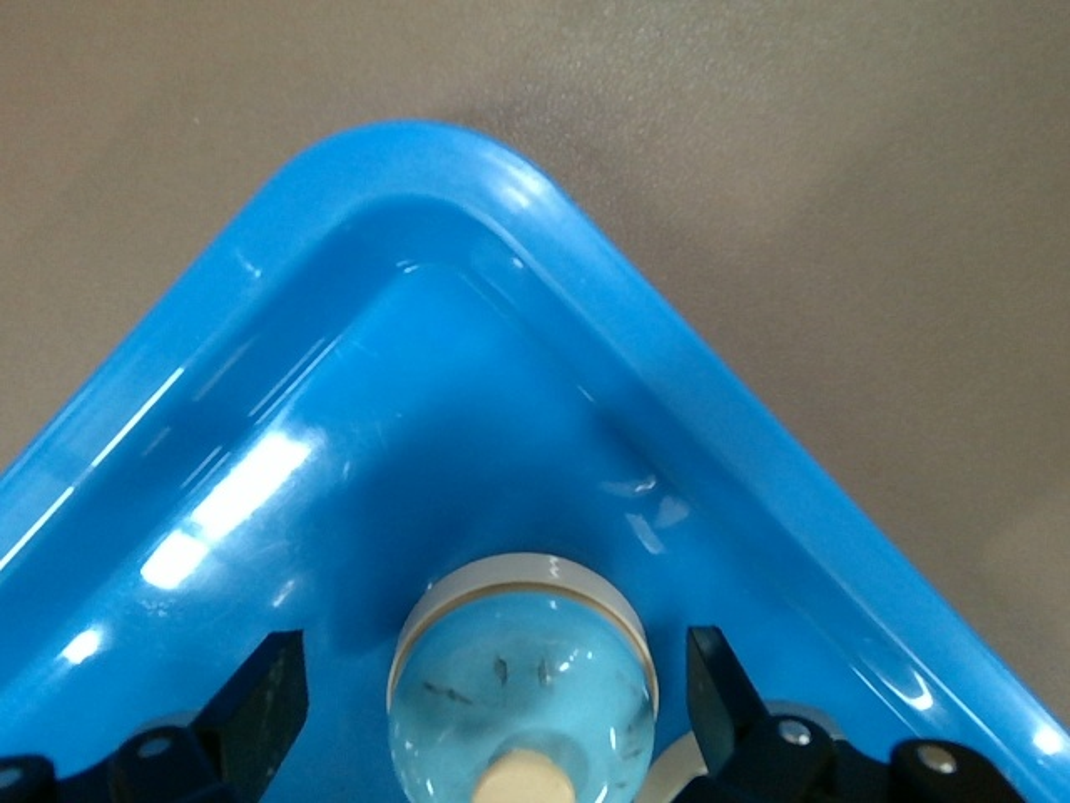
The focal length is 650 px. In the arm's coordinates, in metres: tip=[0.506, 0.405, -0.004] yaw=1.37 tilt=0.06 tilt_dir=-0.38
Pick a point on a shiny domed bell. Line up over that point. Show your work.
Shiny domed bell: at (522, 683)
Going straight down, the gripper lands at: (496, 639)
Error right in the image ≈ 0.008 m
Error up in the image ≈ 0.012 m, ignoring height (the point only appears below the landing spot because of the viewpoint)
Image right, in the arm's axes = (cos(yaw), sin(yaw)) = (cos(1.37), sin(1.37)) = (0.199, 0.980)
Image up, in the arm's axes = (-sin(yaw), cos(yaw)) = (-0.980, 0.199)
Move = error right * image right + error up * image up = 0.008 * (0.199, 0.980) + 0.012 * (-0.980, 0.199) = (-0.010, 0.010) m
Goal = tip + move = (0.506, 0.405) + (-0.010, 0.010) = (0.496, 0.415) m
Distance to move = sqrt((-0.010)^2 + 0.010^2) = 0.014 m
Lined up before the move (within 0.02 m)? 0.014 < 0.02, so yes
